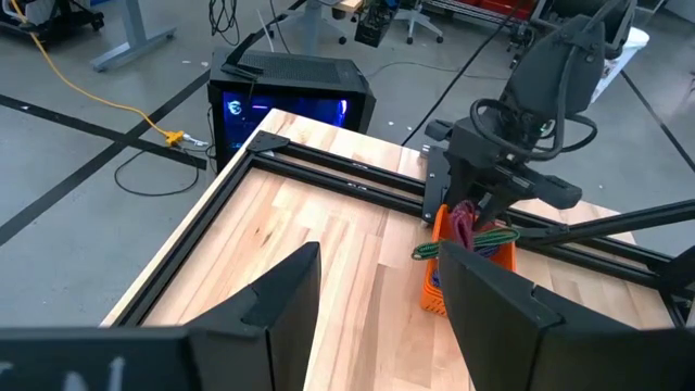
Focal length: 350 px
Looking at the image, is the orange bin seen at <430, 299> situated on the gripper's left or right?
Right

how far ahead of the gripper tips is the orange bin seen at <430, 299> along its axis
11.1 in

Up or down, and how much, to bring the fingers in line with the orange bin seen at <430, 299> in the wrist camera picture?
8.6 in down

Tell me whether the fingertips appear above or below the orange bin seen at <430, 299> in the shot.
Above

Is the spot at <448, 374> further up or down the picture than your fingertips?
Down

